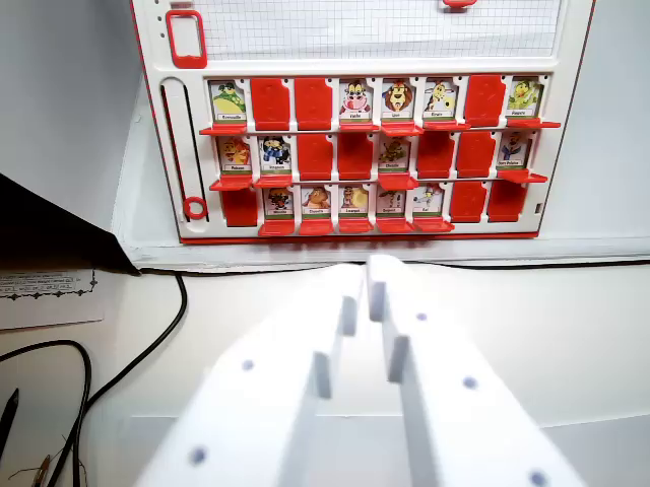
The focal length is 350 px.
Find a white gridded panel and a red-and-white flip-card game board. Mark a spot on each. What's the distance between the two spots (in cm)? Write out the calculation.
White gridded panel: at (375, 24), depth ≈ 24.4 cm
Red-and-white flip-card game board: at (163, 122), depth ≈ 26.3 cm
Gap across the image ≈ 16.7 cm
Depth gap = 26.3 - 24.4 = 1.9 cm
Total distance = sqrt(gap across the image^2 + depth gap^2) = sqrt(16.7^2 + 1.9^2) = 16.8 cm
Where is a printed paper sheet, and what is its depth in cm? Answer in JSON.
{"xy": [46, 294], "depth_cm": 29.6}
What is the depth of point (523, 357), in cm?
28.8
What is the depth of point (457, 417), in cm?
5.3
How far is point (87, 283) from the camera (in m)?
0.302
